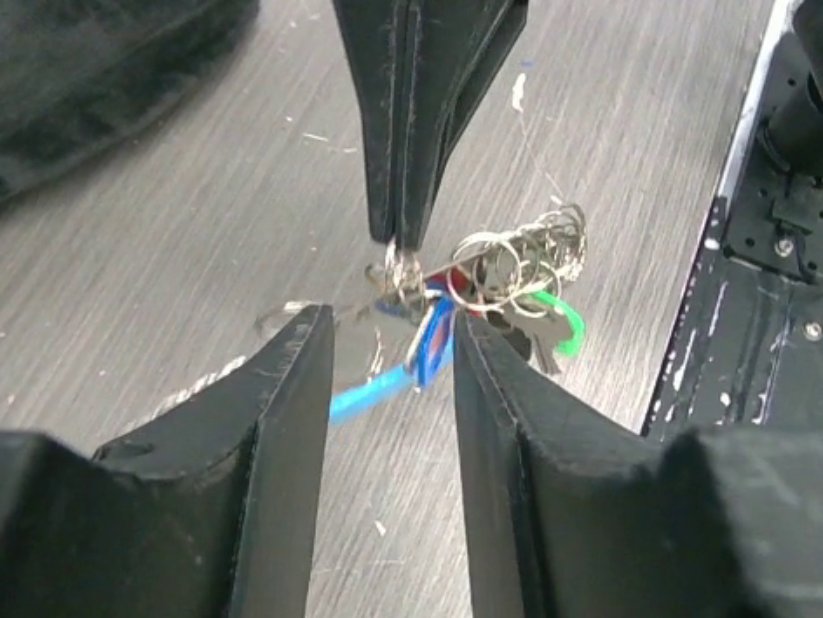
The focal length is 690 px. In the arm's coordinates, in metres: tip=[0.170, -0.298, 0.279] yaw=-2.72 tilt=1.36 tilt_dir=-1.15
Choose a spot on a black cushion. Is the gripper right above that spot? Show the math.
Black cushion: at (18, 39)
Spot straight below the gripper: (397, 491)
Gap right in the image ≈ -0.207 m
Gap up in the image ≈ 0.212 m
Image right, in the arm's axes = (cos(yaw), sin(yaw)) = (cos(-2.72), sin(-2.72)) = (-0.912, -0.409)
Image up, in the arm's axes = (-sin(yaw), cos(yaw)) = (0.409, -0.912)
Move = gap right × image right + gap up × image up = -0.207 × (-0.912, -0.409) + 0.212 × (0.409, -0.912) = (0.275, -0.109) m
Goal = tip + move = (0.170, -0.298) + (0.275, -0.109) = (0.445, -0.407) m
Length of the move = √(0.275² + (-0.109)²) = 0.296 m
Lined up (within 0.02 m)? 0.296 ≥ 0.02, so no
